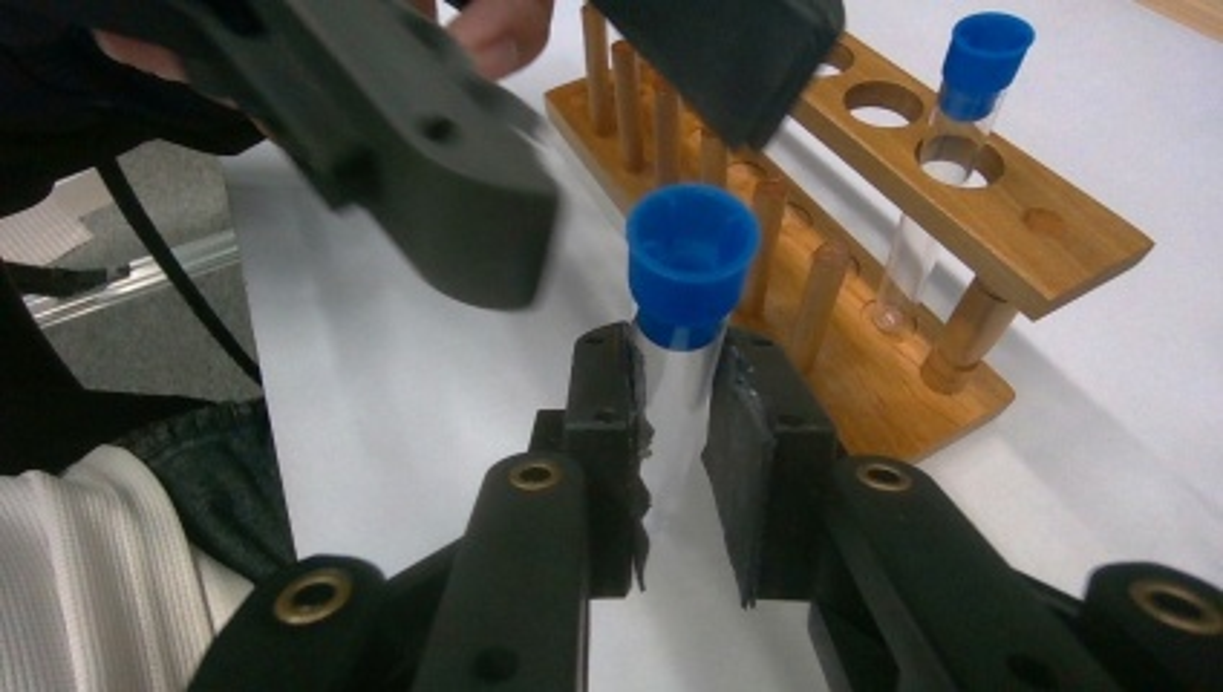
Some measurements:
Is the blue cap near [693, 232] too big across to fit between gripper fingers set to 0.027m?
no

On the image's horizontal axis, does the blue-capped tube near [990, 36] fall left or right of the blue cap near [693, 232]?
right

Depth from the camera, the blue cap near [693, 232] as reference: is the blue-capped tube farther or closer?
farther

